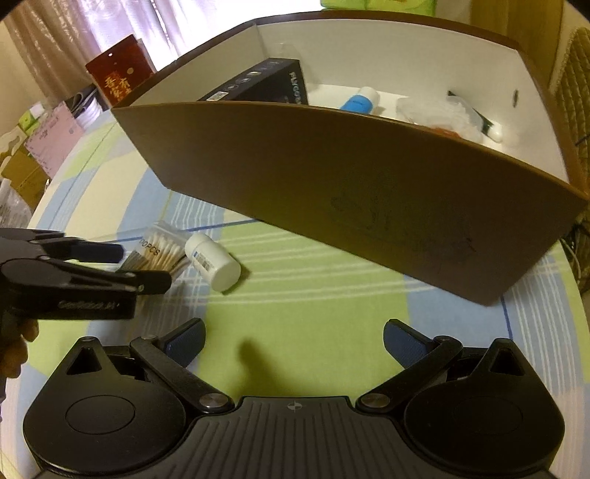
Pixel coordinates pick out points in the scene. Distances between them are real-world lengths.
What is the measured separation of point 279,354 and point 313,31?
35.7cm

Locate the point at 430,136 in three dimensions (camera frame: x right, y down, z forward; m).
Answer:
(0.048, -0.042, 0.084)

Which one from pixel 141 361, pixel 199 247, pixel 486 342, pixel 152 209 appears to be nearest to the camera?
pixel 141 361

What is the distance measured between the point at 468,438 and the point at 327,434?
0.098ft

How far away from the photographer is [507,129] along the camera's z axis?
20.6cm

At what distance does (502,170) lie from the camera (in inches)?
2.97

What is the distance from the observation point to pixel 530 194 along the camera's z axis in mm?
74

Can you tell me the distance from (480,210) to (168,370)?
0.425ft

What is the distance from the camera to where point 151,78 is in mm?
207

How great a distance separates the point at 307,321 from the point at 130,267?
0.502 feet

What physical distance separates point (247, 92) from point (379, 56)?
0.174m

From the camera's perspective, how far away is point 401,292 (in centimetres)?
17.7

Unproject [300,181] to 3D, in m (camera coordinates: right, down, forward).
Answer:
(0.002, -0.042, 0.152)

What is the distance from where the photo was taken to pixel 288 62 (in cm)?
22.6

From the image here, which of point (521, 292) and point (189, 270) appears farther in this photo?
point (189, 270)

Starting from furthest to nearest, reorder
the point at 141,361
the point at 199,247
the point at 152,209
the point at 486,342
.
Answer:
the point at 152,209 > the point at 199,247 > the point at 486,342 > the point at 141,361

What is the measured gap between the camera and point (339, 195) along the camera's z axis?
0.144 metres

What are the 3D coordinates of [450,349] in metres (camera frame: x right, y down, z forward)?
(0.051, 0.031, 0.078)

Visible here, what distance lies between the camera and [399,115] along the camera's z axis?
24.6 cm

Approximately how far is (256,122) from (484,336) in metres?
0.190

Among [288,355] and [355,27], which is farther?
[355,27]

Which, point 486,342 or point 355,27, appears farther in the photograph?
point 355,27

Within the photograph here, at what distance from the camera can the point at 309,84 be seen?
1.105 ft
